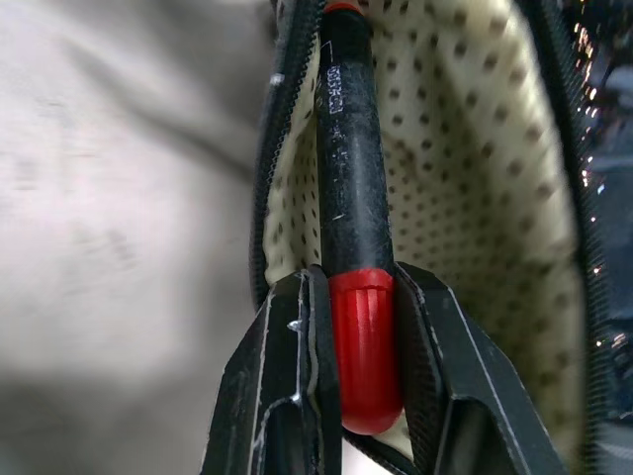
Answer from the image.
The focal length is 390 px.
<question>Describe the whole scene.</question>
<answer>A black gripper holds a black and red marker over an open zippered pouch. The pouch has a cream lining with dark polka dots, and it rests beside a pale, blurry surface.</answer>
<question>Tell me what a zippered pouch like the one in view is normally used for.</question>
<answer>It is normally used for storing and carrying small items such as pens and pencils.</answer>
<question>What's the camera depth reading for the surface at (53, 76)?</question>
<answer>11.6 cm.</answer>
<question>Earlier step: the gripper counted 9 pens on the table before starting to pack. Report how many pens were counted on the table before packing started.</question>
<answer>9 pens</answer>
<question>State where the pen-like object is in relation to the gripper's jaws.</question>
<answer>The pen-like object is between the two black jaws of the gripper.</answer>
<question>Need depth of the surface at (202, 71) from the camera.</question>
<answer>15.7 cm.</answer>
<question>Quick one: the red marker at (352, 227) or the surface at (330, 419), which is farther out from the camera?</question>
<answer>The red marker at (352, 227).</answer>
